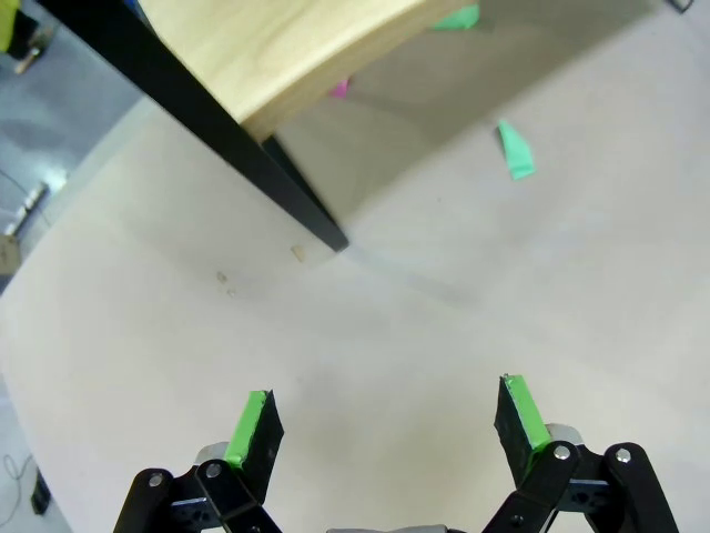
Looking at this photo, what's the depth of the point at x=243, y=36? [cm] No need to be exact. 11 cm
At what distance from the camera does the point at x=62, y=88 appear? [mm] 1613 mm
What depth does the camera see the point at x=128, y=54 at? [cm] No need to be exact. 6 cm
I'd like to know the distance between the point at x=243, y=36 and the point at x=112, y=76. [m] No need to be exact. 2.04 m
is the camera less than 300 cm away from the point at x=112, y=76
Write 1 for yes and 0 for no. 1
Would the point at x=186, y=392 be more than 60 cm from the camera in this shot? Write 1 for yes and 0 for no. 0
